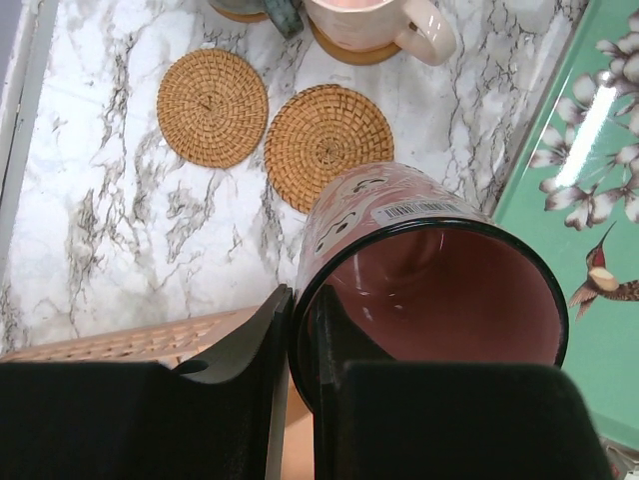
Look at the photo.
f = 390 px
The spot at pixel x=534, y=267 is how far from the spot at pixel x=368, y=312 in mm?
95 mm.

The spot at pixel x=272, y=411 is how far from the spot at pixel x=256, y=245 in mm?
268 mm.

The spot at pixel x=531, y=355 is how far from the spot at pixel x=74, y=38 in mm?
426 mm.

Give me the depth of the spot at pixel x=534, y=267. (in mm)
119 mm.

Camera-to-spot at pixel x=368, y=312 range in mm?
200 mm.

Could you estimate how far the spot at pixel x=256, y=245 is from the camera in mm?
349 mm.

What distance is the spot at pixel x=74, y=38 from the camera at in mm?
347 mm.

